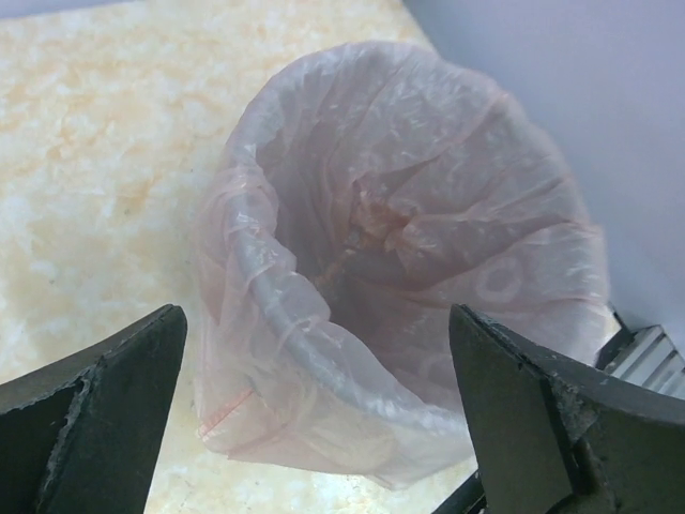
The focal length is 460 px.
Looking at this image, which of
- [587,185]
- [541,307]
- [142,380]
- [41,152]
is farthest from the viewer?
[587,185]

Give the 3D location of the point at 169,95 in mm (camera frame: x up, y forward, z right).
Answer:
(193, 540, -208)

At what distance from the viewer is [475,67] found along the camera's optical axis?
0.801 meters

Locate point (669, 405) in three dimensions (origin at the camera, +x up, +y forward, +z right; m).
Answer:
(-0.024, 0.076, 0.052)

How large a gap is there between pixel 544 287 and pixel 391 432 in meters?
0.160

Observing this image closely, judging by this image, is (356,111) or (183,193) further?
(183,193)

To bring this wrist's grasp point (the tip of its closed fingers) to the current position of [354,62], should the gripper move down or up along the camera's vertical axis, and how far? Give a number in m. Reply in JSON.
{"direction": "up", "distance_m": 0.144}

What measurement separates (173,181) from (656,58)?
2.030 ft

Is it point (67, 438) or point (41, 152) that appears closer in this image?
point (67, 438)

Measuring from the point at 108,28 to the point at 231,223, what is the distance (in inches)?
18.44

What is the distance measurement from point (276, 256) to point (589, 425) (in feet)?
0.552

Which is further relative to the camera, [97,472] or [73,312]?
[73,312]

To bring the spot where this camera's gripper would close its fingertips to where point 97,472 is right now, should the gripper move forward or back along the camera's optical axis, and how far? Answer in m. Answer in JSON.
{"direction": "back", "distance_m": 0.060}

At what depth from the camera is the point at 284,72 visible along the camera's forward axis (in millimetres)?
269

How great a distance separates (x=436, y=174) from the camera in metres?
0.379

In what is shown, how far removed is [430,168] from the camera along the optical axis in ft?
1.240

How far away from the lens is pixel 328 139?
0.346 meters

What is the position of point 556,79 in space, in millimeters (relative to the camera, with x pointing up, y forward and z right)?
(266, 709, 320)

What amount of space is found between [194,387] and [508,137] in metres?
0.356

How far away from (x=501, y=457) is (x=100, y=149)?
1.664 feet

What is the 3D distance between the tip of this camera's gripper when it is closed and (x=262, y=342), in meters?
0.090

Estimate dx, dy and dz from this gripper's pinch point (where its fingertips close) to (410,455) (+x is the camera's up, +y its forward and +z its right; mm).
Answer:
(-82, 90, 43)

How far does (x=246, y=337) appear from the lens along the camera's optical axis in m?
0.240

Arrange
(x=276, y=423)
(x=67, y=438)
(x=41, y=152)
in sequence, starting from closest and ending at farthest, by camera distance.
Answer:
(x=67, y=438), (x=276, y=423), (x=41, y=152)

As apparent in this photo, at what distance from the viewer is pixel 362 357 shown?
9.20 inches

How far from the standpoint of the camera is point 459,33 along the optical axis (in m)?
0.799

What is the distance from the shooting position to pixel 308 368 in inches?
8.63
